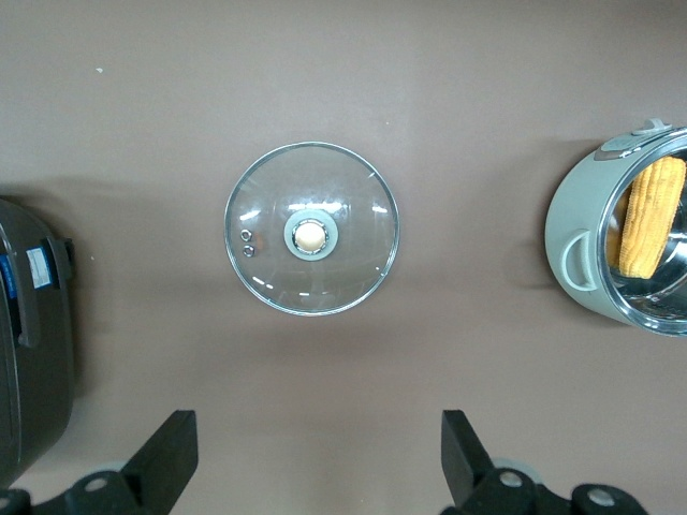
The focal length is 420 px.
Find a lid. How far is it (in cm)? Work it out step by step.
Position in the image: (311, 217)
Edges: (225, 228), (398, 228)
Apparent size = 398 − 225 = 173 px
Real size ≈ 24.0 cm
Depth = focal length × real size / apparent size = 420 × 24.0 / 173 = 58.3 cm
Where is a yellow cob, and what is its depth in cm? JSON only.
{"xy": [657, 187], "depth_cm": 49.9}
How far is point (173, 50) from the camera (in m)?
0.532
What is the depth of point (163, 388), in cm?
60.8
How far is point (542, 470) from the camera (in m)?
0.662
